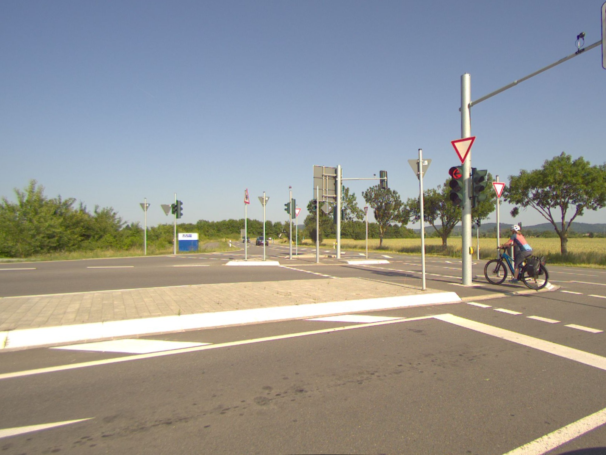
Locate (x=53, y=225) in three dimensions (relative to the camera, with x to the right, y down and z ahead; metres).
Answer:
(-18.82, -0.17, 29.72)

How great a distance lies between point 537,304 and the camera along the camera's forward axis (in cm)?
741

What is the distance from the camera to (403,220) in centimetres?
5465

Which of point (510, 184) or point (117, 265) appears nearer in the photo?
point (117, 265)

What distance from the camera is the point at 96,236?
36765 millimetres

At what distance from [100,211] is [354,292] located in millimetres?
40291

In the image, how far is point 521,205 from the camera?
36.0m

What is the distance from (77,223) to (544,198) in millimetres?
43780

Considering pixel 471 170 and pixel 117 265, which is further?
pixel 117 265

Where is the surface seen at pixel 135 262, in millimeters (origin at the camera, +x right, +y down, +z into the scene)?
(-6603, 1349, 15281)

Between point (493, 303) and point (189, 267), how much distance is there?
1069cm

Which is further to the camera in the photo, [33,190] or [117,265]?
[33,190]

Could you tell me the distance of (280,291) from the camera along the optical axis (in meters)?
7.94

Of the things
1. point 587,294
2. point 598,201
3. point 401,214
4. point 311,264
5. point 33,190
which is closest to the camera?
point 587,294

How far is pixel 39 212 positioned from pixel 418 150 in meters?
30.0

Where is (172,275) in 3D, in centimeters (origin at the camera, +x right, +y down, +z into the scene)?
(-393, 141, 1159)

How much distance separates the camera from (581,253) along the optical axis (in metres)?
30.2

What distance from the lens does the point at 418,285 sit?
898 cm

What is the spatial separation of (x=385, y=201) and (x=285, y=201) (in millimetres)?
37849

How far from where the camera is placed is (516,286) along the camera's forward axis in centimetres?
982

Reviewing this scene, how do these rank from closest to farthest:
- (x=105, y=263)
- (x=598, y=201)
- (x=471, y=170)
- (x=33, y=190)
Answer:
(x=471, y=170)
(x=105, y=263)
(x=33, y=190)
(x=598, y=201)

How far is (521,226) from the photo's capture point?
1013cm

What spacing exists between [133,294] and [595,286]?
11920 millimetres
